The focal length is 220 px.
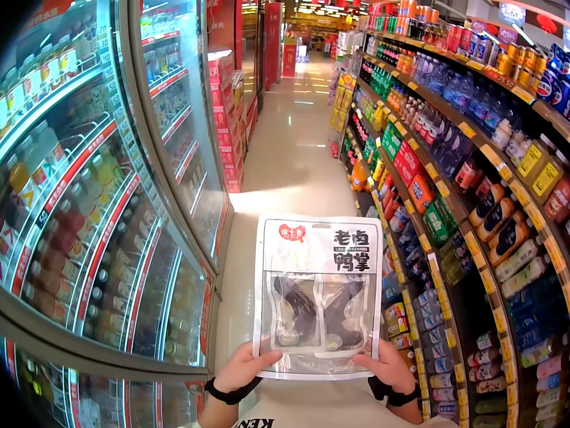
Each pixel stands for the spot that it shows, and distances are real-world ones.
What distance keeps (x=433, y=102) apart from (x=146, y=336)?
1680 mm

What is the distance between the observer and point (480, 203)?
0.61m

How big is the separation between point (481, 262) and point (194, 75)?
5.124 ft

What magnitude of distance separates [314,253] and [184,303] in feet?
3.92

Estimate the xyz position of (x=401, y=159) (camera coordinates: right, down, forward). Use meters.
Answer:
(0.684, -0.324, 1.128)

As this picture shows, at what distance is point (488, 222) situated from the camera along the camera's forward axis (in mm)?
501

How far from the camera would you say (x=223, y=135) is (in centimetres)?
159.7

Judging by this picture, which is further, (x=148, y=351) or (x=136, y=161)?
(x=148, y=351)

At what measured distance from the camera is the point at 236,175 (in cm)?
199.8

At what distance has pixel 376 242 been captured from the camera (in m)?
0.32

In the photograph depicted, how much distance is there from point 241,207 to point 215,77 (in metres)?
1.13

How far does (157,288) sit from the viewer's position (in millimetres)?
892

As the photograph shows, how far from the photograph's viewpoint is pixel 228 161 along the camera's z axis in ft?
5.95

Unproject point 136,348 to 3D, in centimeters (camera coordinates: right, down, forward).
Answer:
(-60.9, 53.4, 59.7)

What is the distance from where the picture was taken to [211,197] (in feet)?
5.48

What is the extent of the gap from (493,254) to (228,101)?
179.1cm

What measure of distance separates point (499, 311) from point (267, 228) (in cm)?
74.5

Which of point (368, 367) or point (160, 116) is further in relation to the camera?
point (160, 116)

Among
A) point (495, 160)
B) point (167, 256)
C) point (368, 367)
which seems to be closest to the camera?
point (368, 367)

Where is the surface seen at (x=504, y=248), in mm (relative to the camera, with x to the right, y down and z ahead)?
(685, 116, 418)

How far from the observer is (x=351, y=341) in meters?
0.27

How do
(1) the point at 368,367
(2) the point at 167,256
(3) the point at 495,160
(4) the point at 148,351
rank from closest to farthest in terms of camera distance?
(1) the point at 368,367 → (3) the point at 495,160 → (4) the point at 148,351 → (2) the point at 167,256
